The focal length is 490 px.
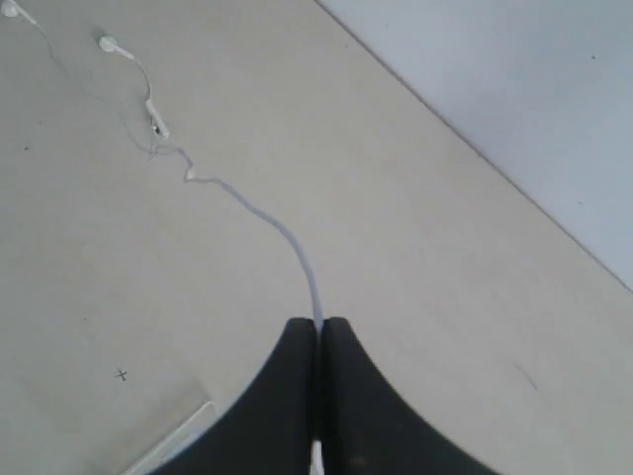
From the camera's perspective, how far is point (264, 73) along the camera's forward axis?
492mm

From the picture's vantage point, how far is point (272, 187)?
45.7 cm

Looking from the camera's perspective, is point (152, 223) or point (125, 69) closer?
point (152, 223)

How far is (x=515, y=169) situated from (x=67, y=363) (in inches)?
17.11

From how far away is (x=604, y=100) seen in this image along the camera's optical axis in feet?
1.166

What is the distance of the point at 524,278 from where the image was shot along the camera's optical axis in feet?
1.519

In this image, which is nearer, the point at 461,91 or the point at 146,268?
the point at 146,268

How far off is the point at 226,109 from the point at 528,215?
1.029ft

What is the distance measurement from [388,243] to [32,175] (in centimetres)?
32.3

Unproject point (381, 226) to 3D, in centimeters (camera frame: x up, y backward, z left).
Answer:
(-0.7, -45.9, -6.3)

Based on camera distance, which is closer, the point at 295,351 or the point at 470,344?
the point at 295,351

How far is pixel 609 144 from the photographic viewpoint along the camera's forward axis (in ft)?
1.244

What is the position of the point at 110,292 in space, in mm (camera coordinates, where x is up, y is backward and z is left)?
(-61, -410, 171)

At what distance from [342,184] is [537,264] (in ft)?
0.660

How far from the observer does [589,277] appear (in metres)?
0.472

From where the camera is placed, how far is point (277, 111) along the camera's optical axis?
481 millimetres

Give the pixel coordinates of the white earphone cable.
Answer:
(268,218)

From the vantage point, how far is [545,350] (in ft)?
1.459
